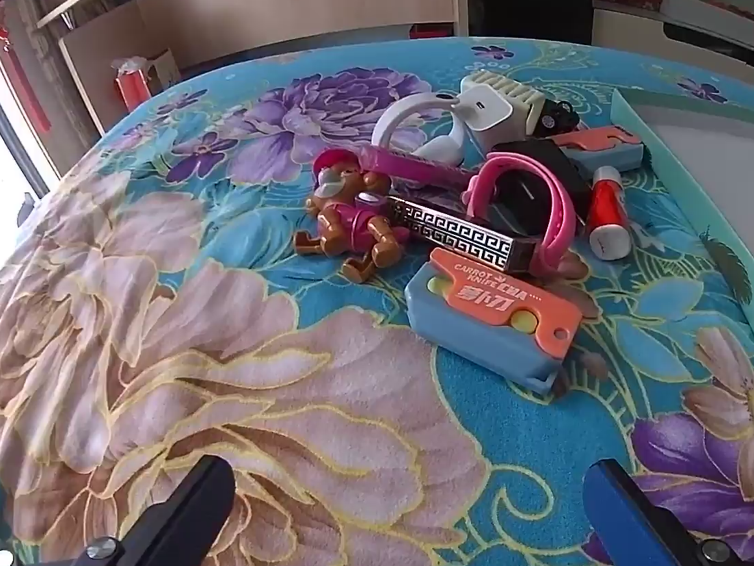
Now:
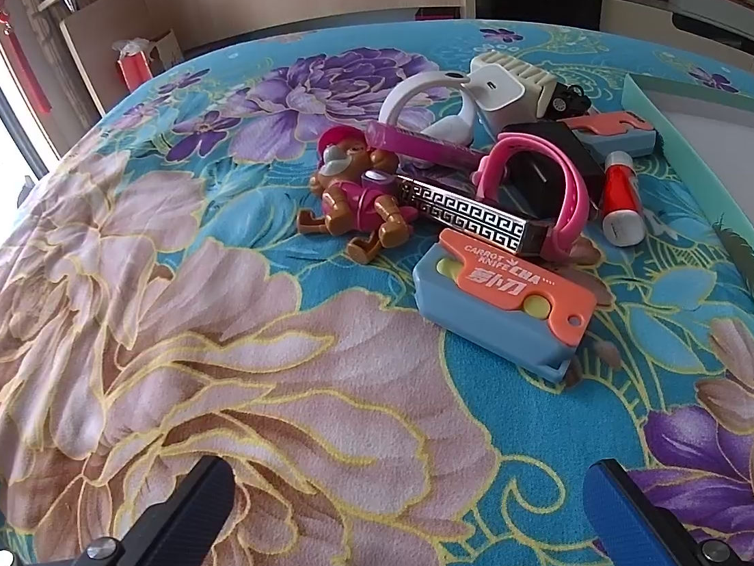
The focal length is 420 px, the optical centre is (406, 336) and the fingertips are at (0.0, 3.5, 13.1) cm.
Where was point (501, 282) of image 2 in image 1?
[489, 299]
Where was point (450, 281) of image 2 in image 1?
[441, 299]
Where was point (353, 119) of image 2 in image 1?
[348, 140]
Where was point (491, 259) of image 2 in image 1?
[480, 276]
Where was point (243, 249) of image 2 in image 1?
[242, 270]
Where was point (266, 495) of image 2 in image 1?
[267, 506]
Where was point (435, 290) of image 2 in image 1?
[426, 308]
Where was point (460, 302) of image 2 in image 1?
[450, 318]
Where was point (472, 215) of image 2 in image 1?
[462, 234]
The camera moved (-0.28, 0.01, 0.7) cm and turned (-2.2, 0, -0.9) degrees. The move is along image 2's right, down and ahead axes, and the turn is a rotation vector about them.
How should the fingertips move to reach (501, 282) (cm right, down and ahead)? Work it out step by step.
In image 1: (489, 299)
Lens distortion: small
With the camera's turn undone = (489, 299) rotated by (2.2, 0, 0.9) degrees = (490, 284)
Shift in x = 490 - 501 = -11 px
Pixels from centre = 490 - 406 = 84 px
Depth = (focal length · move right - pixels from centre · move ahead) / shift = (420 · (-0.28) - 84 · 0.7) / (-11) = (-117.6 - 58.8) / (-11) = -176.4 / (-11) = 16.0 cm
Right of the camera = (x - centre x) · depth / focal length = (501 - 406) · 16.0 / 420 = 3.6 cm
Down from the camera = (y - centre y) · depth / focal length = (282 - 336) · 16.0 / 420 = -2.1 cm
From the fingertips = (right, down, depth) - fingertips = (3.6, -2.1, 16.0) - (0.0, 3.5, 13.1) = (3.6, -5.6, 2.9) cm
Between the fingers? no
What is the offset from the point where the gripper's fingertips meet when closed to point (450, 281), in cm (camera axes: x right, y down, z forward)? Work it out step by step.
In image 1: (441, 299)
Lens distortion: small
With the camera's turn undone = (441, 299) rotated by (2.2, 0, 0.9) degrees = (442, 283)
Shift in x = 442 - 450 = -8 px, too small to triangulate
Depth by eye ≈ 15.7 cm
Right of the camera = (x - centre x) · depth / focal length = (450 - 406) · 15.7 / 420 = 1.6 cm
Down from the camera = (y - centre y) · depth / focal length = (281 - 336) · 15.7 / 420 = -2.1 cm
From the fingertips = (right, down, depth) - fingertips = (1.6, -2.1, 15.7) - (0.0, 3.5, 13.1) = (1.6, -5.6, 2.6) cm
Between the fingers? no
